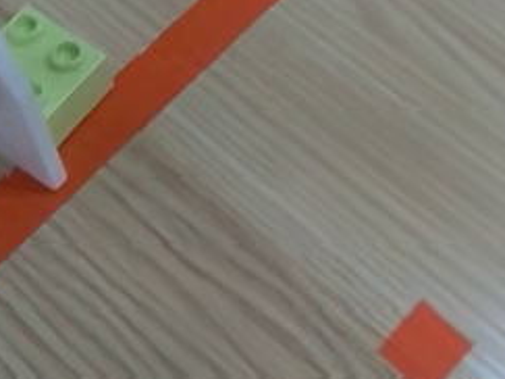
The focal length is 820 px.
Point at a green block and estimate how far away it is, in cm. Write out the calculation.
Location: (71, 76)
Endpoints: (38, 12), (86, 111)
Size in the image = sqrt((86 - 38)^2 + (111 - 12)^2) = 110 px
Physical size ≈ 3.5 cm
Depth = focal length * physical size / size in the image = 820 * 3.5 / 110 = 26.1 cm
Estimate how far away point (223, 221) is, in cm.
23.8
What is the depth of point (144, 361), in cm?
22.0
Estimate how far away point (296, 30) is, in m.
0.269
